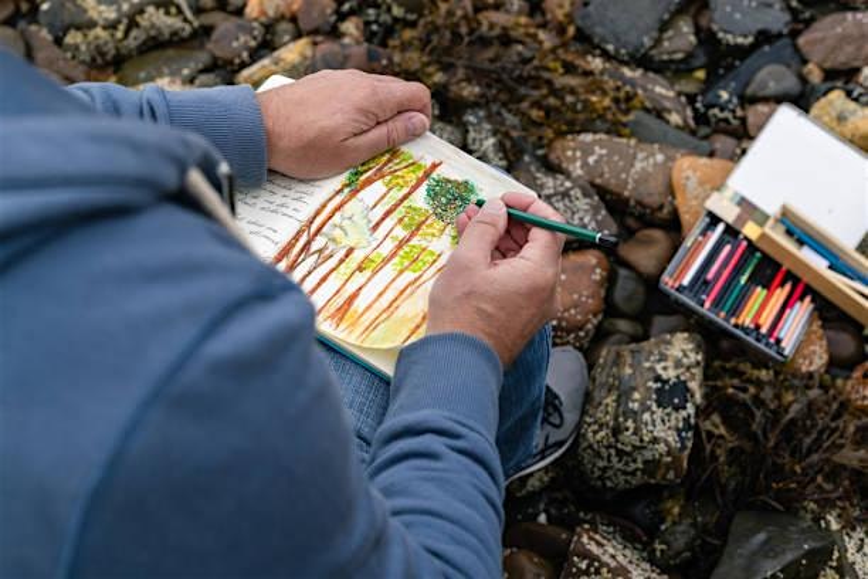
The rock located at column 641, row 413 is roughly 0.14 metres across.
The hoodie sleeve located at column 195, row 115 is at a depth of 1.24 metres.
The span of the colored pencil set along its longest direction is 0.19 metres.
